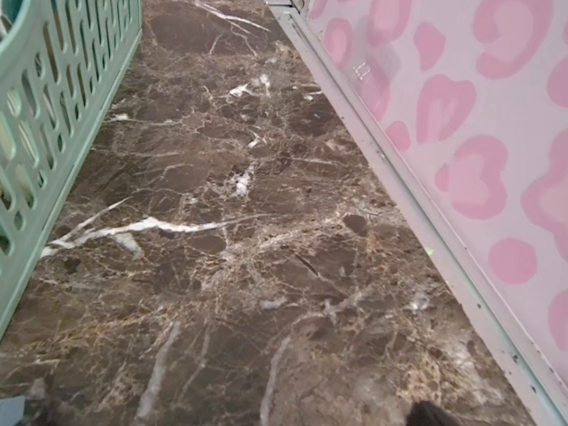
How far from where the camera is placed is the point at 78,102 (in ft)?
0.605

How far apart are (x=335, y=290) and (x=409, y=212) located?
93 mm

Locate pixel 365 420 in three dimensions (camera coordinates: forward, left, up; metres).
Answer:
(0.177, -0.037, -0.093)

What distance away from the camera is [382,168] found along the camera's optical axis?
0.963ft

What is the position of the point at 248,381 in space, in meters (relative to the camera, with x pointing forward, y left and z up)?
(0.169, 0.018, -0.075)

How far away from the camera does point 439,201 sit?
362 mm

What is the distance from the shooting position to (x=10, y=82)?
0.399ft

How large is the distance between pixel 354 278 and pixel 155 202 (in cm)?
12.8

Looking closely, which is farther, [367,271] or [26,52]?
[367,271]

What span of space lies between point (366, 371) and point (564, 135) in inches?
8.28

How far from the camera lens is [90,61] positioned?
0.625 ft

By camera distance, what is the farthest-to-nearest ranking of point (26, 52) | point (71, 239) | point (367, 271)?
point (367, 271), point (71, 239), point (26, 52)

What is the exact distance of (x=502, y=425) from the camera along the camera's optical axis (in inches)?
7.84

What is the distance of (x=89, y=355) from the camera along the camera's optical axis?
0.499ft

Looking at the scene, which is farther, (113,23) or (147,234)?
(113,23)

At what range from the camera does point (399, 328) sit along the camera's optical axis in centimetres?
21.3

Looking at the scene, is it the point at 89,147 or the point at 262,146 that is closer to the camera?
the point at 89,147

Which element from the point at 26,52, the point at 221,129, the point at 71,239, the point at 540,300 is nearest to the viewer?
the point at 26,52

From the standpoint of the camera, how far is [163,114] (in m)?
0.254

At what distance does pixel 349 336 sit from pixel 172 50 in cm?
25.6

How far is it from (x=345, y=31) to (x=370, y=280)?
32.0 centimetres

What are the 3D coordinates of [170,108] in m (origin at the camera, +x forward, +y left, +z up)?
(0.261, 0.086, 0.073)

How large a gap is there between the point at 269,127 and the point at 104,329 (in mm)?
182
